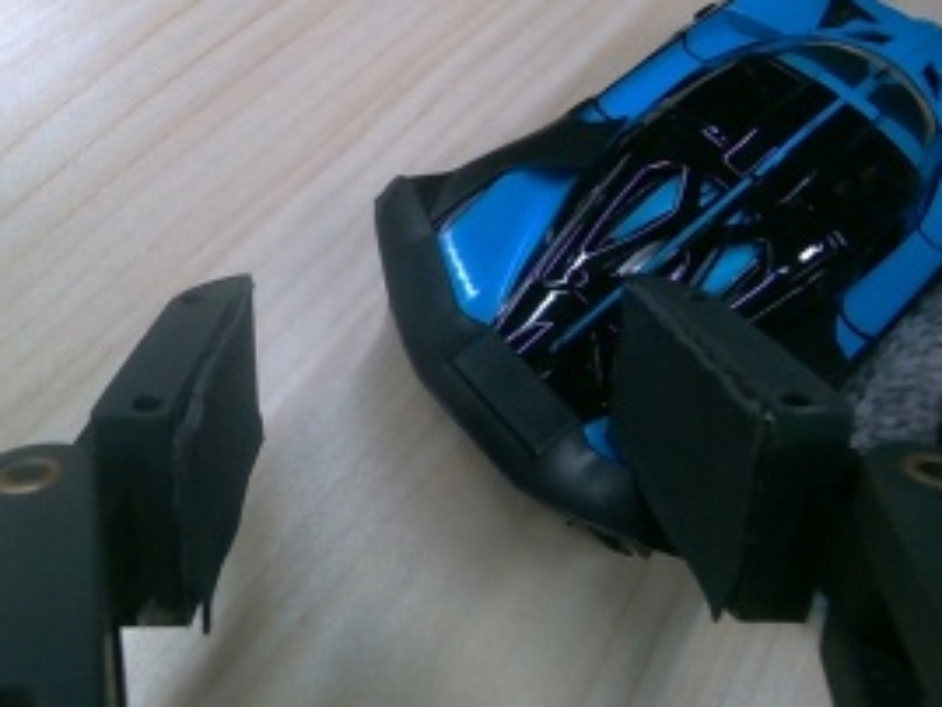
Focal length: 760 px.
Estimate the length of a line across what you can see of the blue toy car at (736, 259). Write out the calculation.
Real size ~ 5.3 cm
Endpoints: (588, 101), (842, 372)
Apparent size = sqrt((842 - 588)**2 + (372 - 101)**2) = 371 px
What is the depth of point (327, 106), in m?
0.163
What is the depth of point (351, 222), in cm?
14.9
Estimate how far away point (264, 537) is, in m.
0.119
